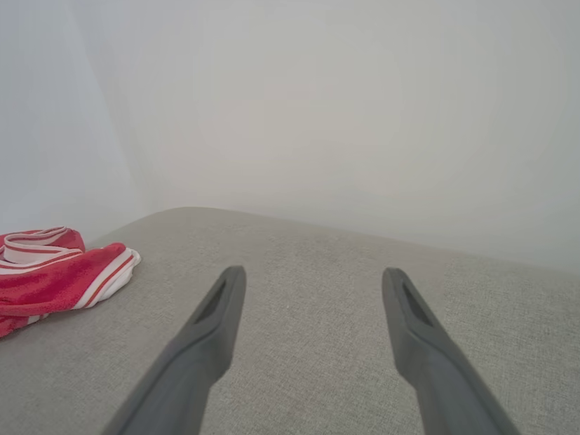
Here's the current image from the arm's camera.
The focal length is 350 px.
- What's the camera's distance to the surface at (x=334, y=3)? A rough figure will do. Reply in plain English.
- The distance from the camera to the surface at (x=334, y=3) is 466 millimetres.
- The surface at (x=342, y=417) or the garment at pixel (x=15, y=288): which one is nearer the camera? Reply in plain English.
- Weighing the surface at (x=342, y=417) against the garment at pixel (x=15, y=288) for camera distance, the nearer is the surface at (x=342, y=417).
- Order the surface at (x=299, y=97) and the surface at (x=450, y=255) by distance to the camera: which is closest? Reply in plain English.
- The surface at (x=299, y=97) and the surface at (x=450, y=255) differ in depth, and the closer of them is the surface at (x=450, y=255).
